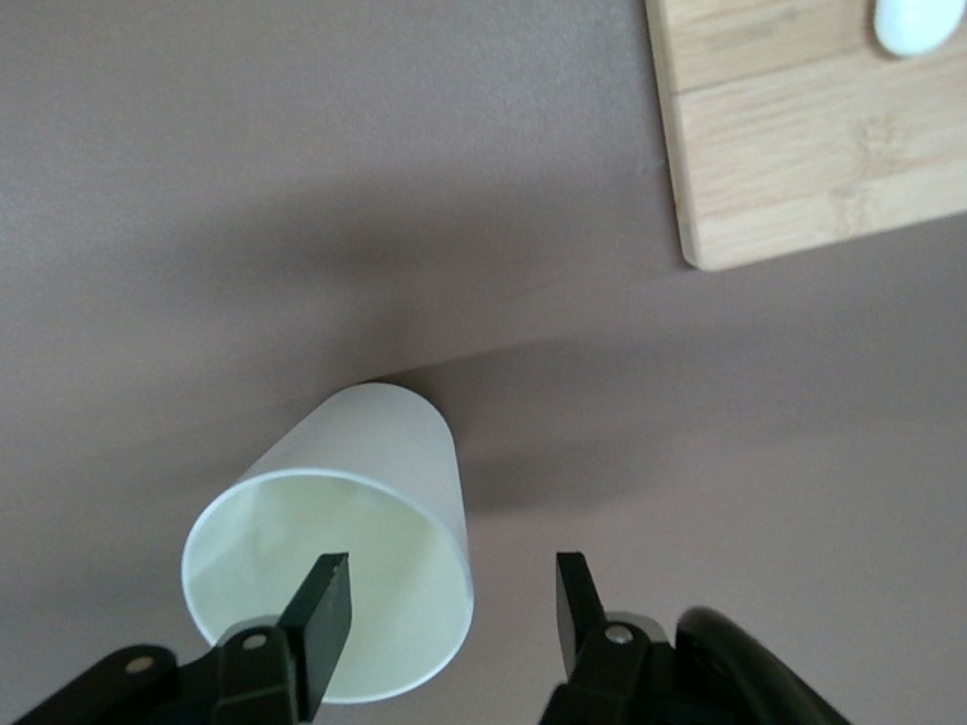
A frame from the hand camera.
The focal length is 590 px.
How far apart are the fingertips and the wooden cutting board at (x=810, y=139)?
17.0 cm from the fingertips.

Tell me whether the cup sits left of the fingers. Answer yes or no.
Yes

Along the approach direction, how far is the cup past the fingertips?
Looks like 1.8 cm.

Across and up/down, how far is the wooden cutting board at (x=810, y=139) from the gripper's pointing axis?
Go 11.0 cm to the right and 12.6 cm up.

